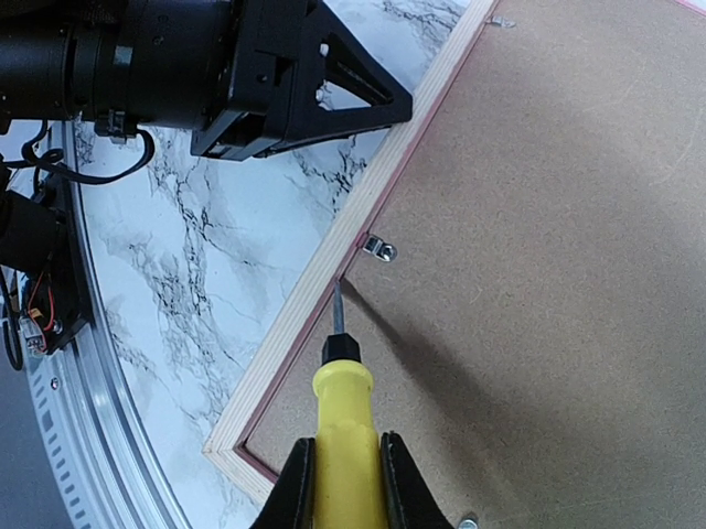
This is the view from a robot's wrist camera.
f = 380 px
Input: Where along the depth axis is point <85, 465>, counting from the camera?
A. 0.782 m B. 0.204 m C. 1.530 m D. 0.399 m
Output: B
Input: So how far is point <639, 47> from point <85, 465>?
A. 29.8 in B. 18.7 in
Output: B
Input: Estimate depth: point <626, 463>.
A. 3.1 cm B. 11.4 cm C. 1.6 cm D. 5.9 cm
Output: B
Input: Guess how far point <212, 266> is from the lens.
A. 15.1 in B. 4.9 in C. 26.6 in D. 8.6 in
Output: D
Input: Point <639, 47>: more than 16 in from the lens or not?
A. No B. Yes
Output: A
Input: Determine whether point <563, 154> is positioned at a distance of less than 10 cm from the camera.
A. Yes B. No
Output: B
